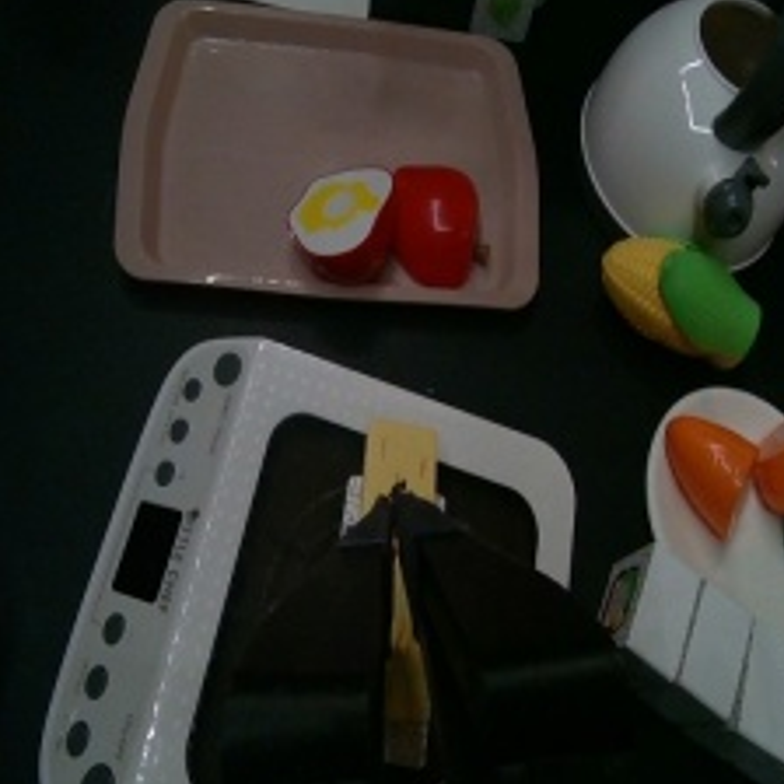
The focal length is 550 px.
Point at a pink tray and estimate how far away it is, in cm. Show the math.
Pixel: (232, 110)
Edge pixels: (122, 135), (537, 174)
Size in pixels = √((537 - 122)² + (174 - 135)²) = 417 px
Real size ≈ 23.0 cm
Depth = focal length × real size / size in pixels = 550 × 23.0 / 417 = 30.3 cm
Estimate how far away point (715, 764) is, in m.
0.241
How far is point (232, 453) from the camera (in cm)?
22.6
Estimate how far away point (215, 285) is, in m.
0.274
